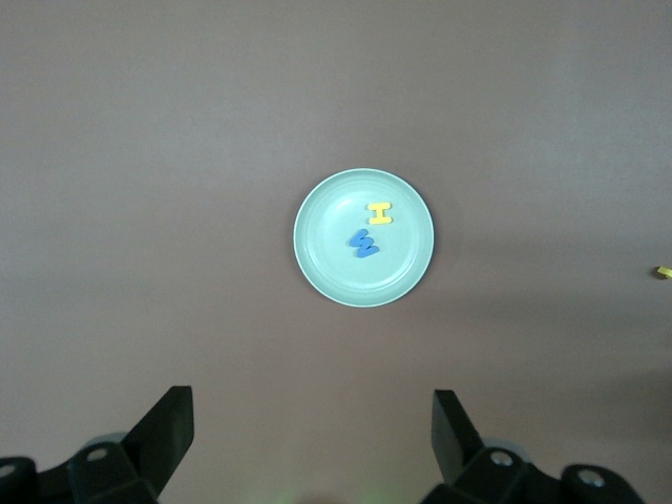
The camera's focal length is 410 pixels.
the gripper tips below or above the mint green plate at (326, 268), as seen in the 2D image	below
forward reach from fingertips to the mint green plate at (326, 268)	447 mm
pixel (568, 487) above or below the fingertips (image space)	below
